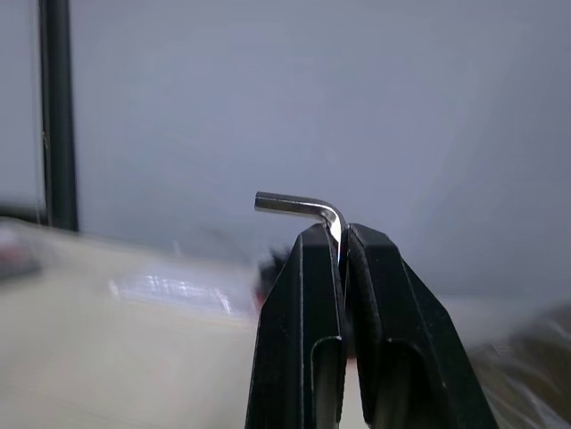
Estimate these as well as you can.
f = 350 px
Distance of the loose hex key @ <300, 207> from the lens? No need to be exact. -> 4 inches
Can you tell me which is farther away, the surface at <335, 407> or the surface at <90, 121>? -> the surface at <90, 121>
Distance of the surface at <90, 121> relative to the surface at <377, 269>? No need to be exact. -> 36 inches
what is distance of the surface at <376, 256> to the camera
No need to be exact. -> 3 inches
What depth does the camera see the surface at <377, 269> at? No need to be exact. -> 3 inches
